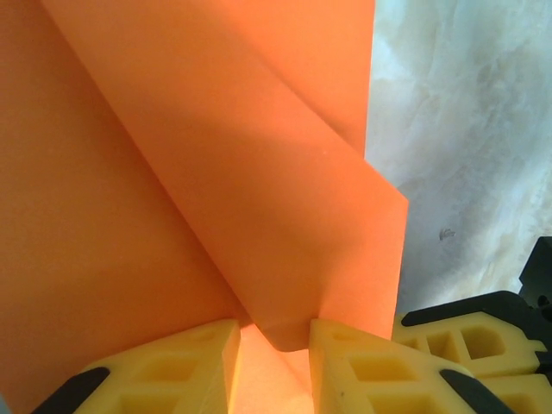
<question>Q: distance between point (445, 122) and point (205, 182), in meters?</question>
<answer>0.098 m or so.</answer>
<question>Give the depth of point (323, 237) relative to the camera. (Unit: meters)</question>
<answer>Approximately 0.096 m.</answer>
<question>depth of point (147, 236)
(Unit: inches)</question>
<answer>About 2.9 in from the camera.</answer>
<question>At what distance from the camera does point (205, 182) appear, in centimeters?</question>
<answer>Roughly 7.6 cm.</answer>
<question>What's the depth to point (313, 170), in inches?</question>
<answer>3.5 in.</answer>
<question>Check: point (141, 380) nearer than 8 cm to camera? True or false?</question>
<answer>true</answer>
